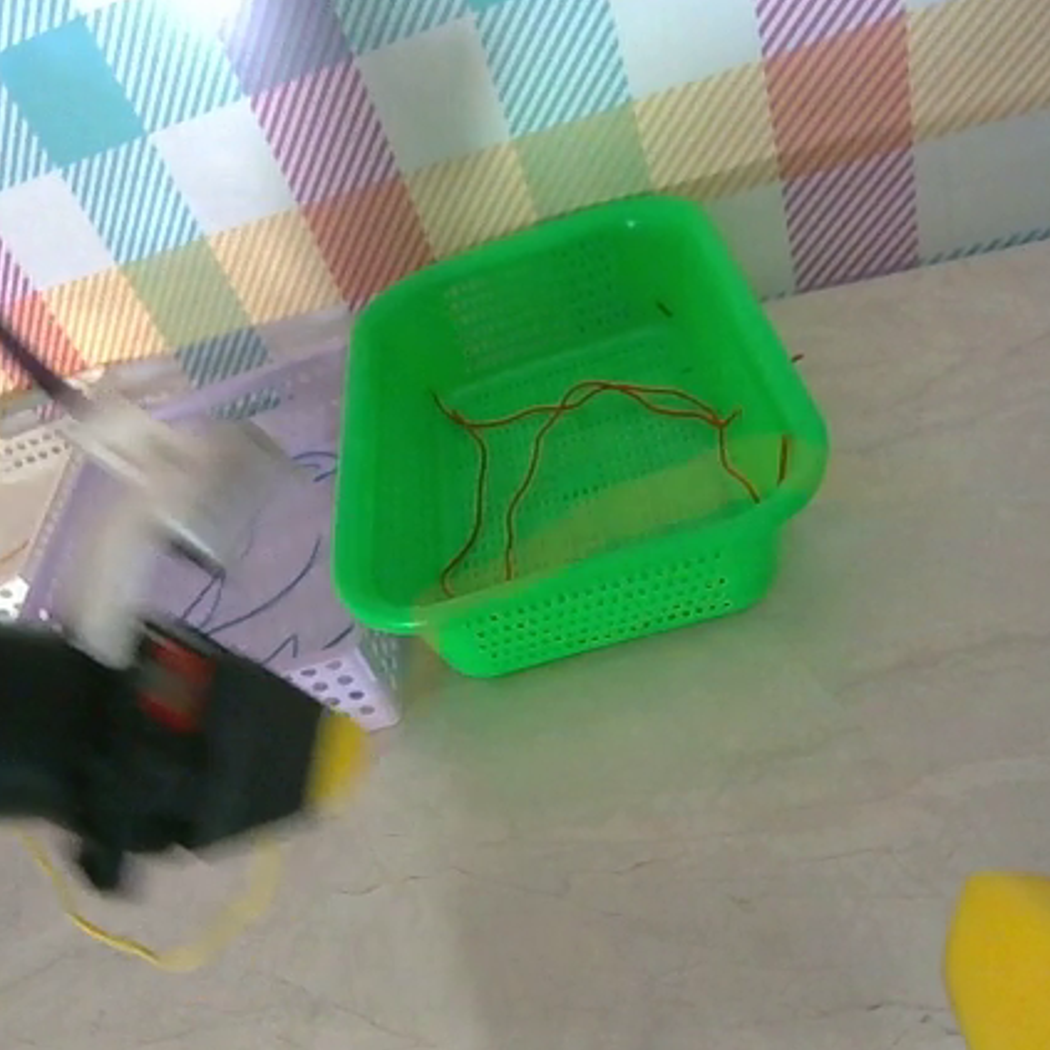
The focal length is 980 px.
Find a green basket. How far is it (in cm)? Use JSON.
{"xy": [430, 346], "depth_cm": 76.0}
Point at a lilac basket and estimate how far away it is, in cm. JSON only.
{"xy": [276, 609], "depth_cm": 68.3}
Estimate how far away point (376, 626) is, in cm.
50.5
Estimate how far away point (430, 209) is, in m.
0.750
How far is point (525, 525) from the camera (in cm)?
64.5
